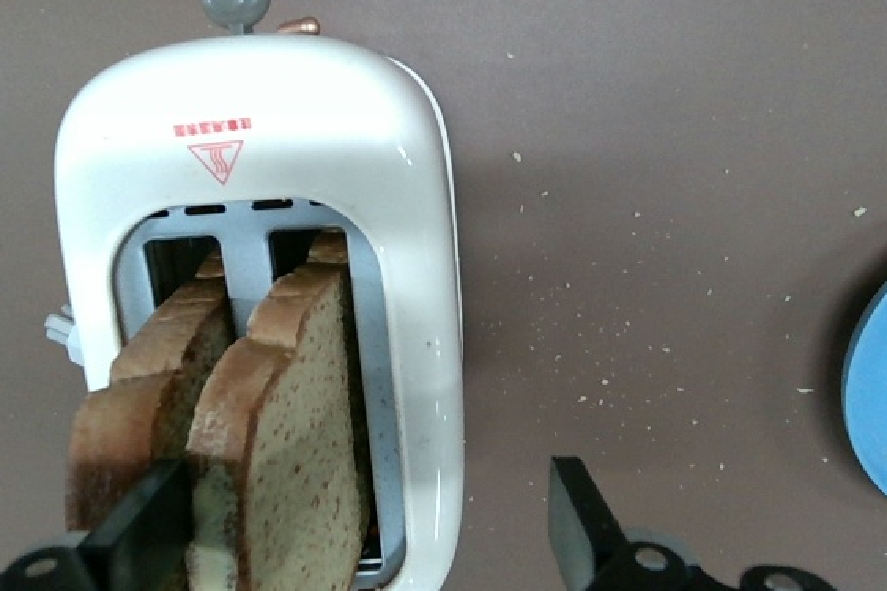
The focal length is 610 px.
Q: Along the camera's depth axis, is the blue plate at (875, 374) farther or closer than the bread slice at (281, 498)?
A: farther
Q: Looking across the image horizontally, which side of the bread slice at (281, 498) are the gripper fingers on?
A: right
Q: To end up at the bread slice at (281, 498), should the blue plate at (875, 374) be nudged left or right?
A: left
